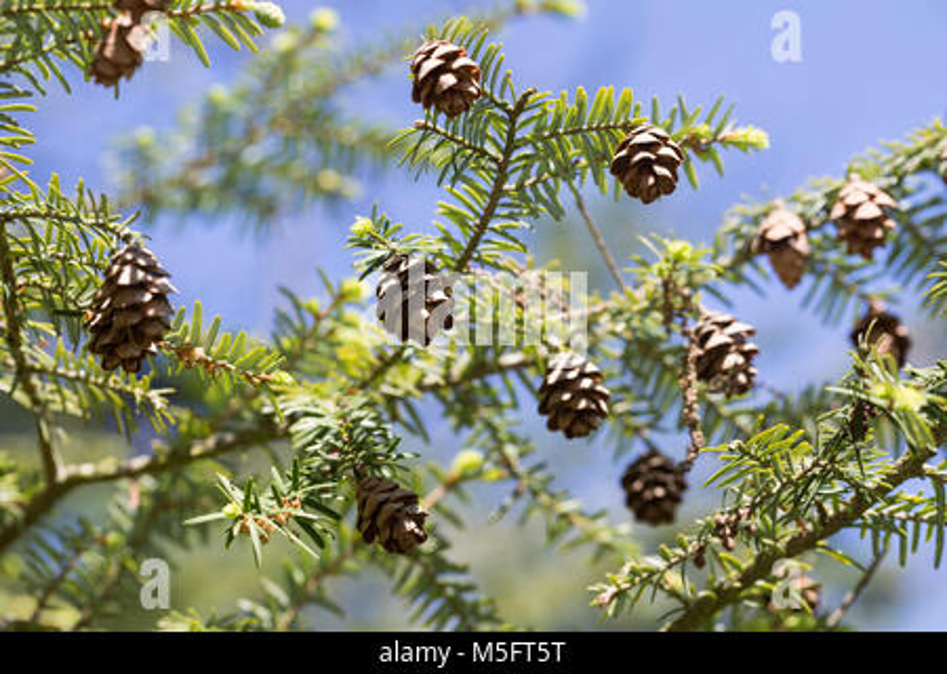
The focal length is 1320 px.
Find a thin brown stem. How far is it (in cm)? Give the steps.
Location: (598, 239)
Edges: (569, 184), (623, 289)
Span in the image = √((623 − 569)² + (289 − 184)²) = 118 px
True span ≈ 2.5 cm
Depth = focal length × true span / span in the image = 1320 × 2.5 / 118 = 28.0 cm
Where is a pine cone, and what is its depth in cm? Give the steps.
Location: (131, 310)
Edges: (112, 369), (144, 249)
Span in the image = √((144 − 112)² + (369 − 249)²) = 124 px
True span ≈ 2.1 cm
Depth = focal length × true span / span in the image = 1320 × 2.1 / 124 = 22.4 cm
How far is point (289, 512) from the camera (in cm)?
21.8
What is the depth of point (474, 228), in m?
0.250
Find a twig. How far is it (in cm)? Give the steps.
Location: (798, 544)
Edges: (663, 630), (933, 453)
Span in the image = √((933 − 663)² + (630 − 453)²) = 323 px
True span ≈ 5.8 cm
Depth = focal length × true span / span in the image = 1320 × 5.8 / 323 = 23.7 cm
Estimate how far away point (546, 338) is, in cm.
27.1
